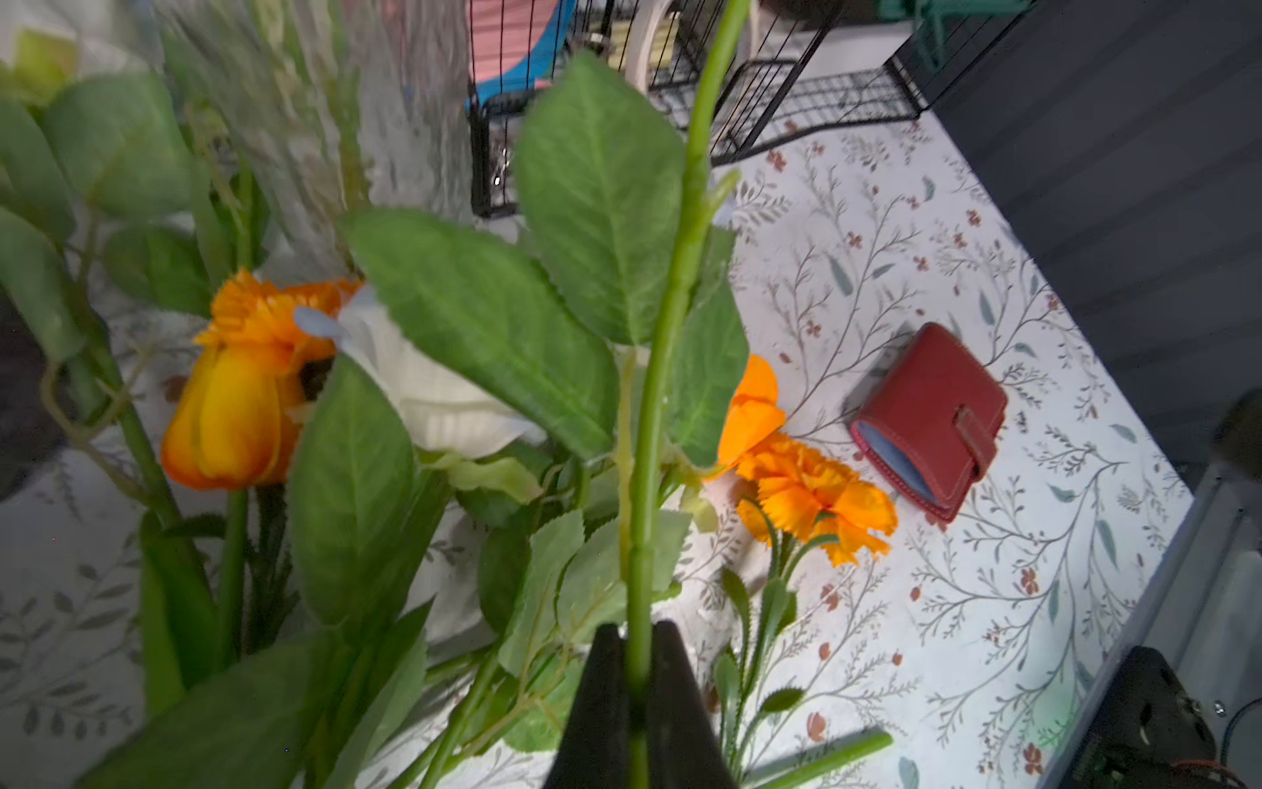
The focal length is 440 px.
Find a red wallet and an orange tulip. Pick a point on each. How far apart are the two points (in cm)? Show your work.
Red wallet: pixel (927, 423), depth ≈ 25.8 cm
Orange tulip: pixel (230, 439), depth ≈ 12.5 cm
Offset across the image ≈ 28.7 cm
Depth offset = 25.8 − 12.5 = 13.3 cm
Total distance = √(offset across the image² + depth offset²) = √(28.7² + 13.3²) = 31.6 cm
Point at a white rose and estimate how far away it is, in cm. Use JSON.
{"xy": [453, 417], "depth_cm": 12.7}
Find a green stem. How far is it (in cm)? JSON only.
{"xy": [874, 741], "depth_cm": 21.6}
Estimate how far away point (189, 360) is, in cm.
17.6
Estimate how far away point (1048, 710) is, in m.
0.259
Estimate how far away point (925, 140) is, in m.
0.382
